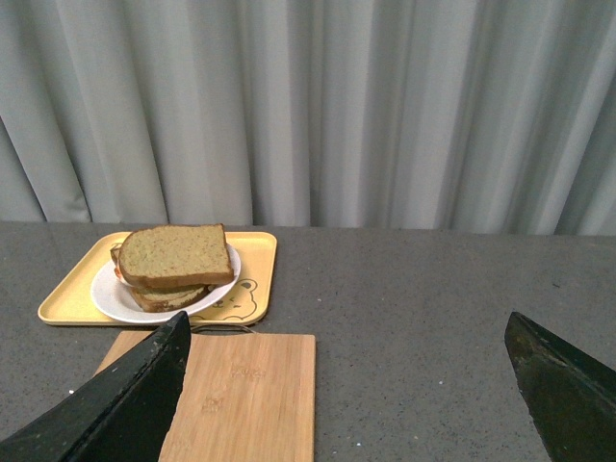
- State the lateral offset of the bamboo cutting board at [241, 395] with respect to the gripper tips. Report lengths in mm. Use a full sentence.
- To line the gripper up with the bamboo cutting board, it needs to move 78 mm to the left.
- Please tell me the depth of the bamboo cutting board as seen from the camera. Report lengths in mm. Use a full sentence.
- The bamboo cutting board is at a depth of 393 mm.
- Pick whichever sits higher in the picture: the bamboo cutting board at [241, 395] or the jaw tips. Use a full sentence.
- In the picture, the jaw tips appear higher than the bamboo cutting board at [241, 395].
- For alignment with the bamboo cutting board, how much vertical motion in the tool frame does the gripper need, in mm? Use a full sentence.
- From the hand camera's perspective, the bamboo cutting board is offset from the gripper centerline by 269 mm down.
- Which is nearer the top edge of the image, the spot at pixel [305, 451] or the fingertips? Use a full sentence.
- The fingertips are closer to the top edge than the spot at pixel [305, 451].
